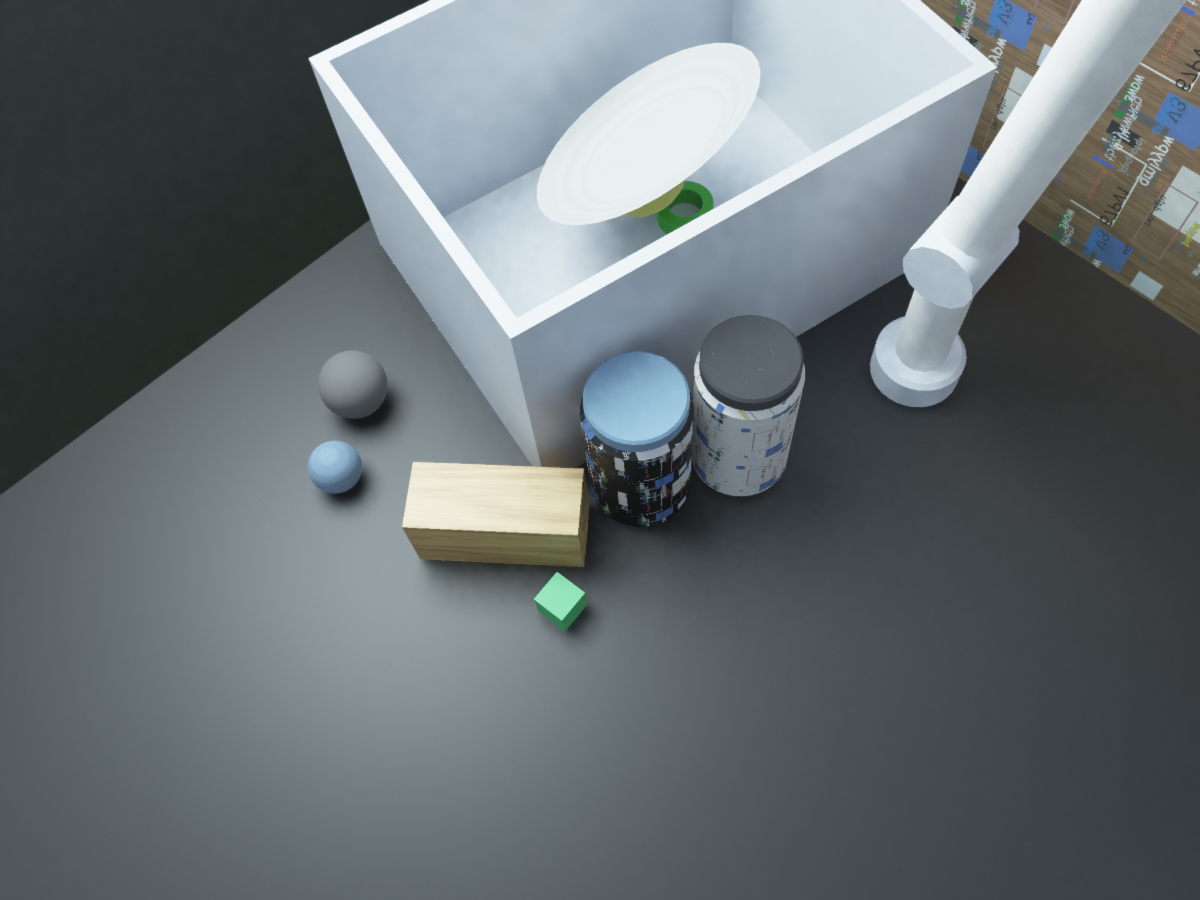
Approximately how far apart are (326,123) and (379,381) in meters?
0.520

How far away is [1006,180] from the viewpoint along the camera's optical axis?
0.651 m

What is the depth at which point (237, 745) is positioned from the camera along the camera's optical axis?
2.598 ft

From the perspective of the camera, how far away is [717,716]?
0.781 m

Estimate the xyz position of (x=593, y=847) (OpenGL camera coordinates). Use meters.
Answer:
(-0.005, -0.276, -0.745)

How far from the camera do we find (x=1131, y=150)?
96.6 cm

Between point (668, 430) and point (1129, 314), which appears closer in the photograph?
point (668, 430)

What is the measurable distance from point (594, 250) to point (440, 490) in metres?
0.295

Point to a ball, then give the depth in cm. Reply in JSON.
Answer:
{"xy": [352, 384], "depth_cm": 86.6}

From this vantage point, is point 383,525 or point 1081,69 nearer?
point 1081,69

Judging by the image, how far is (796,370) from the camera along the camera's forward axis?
732 millimetres

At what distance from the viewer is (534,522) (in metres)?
0.788

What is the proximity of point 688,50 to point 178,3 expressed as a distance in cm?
50.5

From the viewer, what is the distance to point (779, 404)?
2.425ft

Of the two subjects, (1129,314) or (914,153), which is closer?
(914,153)

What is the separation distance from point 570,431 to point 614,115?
0.940 feet

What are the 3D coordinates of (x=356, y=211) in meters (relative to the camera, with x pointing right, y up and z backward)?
(-0.317, 0.310, -1.395)

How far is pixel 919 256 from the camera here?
74.2 centimetres
